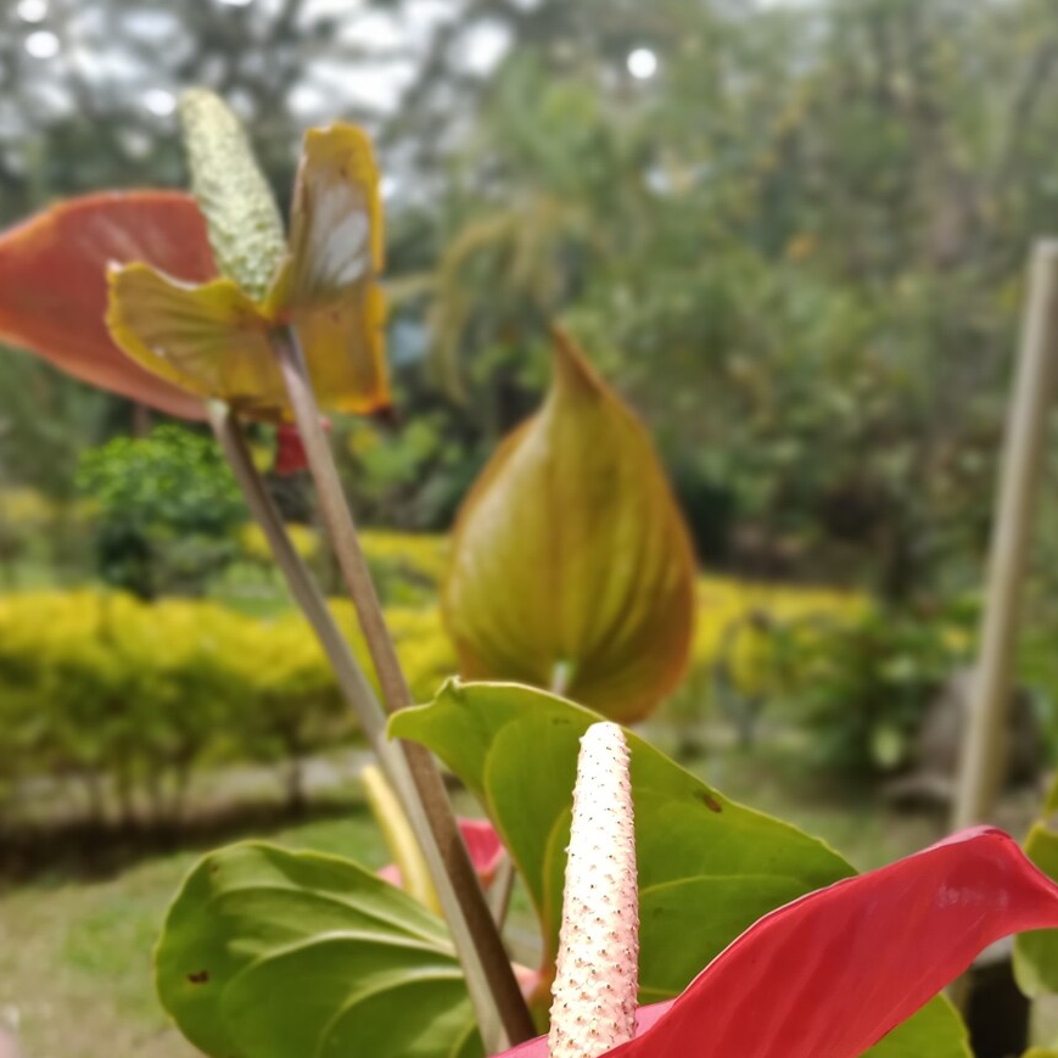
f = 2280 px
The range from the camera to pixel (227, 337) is 259 centimetres.
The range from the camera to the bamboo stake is 427 centimetres.
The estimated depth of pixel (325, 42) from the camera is 511 centimetres.
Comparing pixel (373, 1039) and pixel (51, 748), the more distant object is pixel (51, 748).
